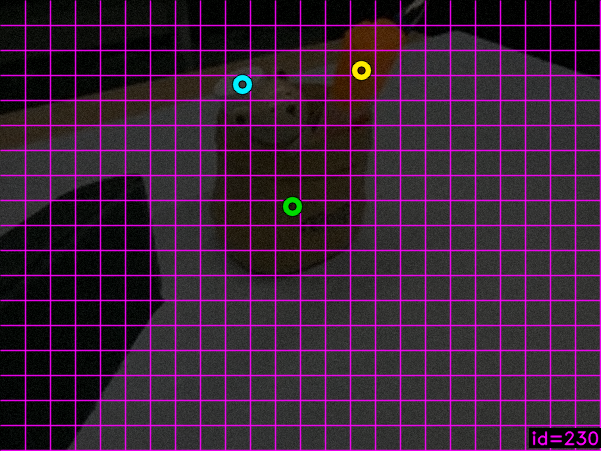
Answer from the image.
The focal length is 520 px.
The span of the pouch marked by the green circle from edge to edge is 7.4 cm.
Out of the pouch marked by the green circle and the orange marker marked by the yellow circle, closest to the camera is the orange marker.
